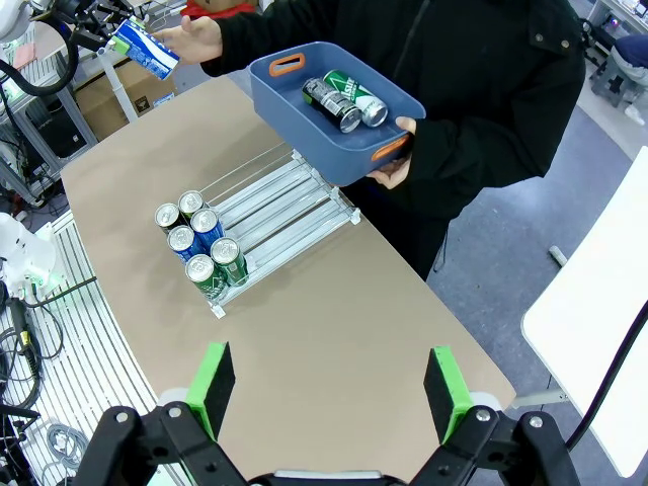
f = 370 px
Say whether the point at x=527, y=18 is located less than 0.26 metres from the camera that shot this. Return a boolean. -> False
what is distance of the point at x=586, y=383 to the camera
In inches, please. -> Roughly 26.8 inches.
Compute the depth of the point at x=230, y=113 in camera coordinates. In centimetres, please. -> Somewhere near 94.8 centimetres.
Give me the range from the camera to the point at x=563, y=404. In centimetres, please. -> 148.2 centimetres from the camera.
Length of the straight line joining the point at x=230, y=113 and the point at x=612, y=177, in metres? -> ~2.729 metres
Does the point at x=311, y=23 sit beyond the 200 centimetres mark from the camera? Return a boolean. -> False
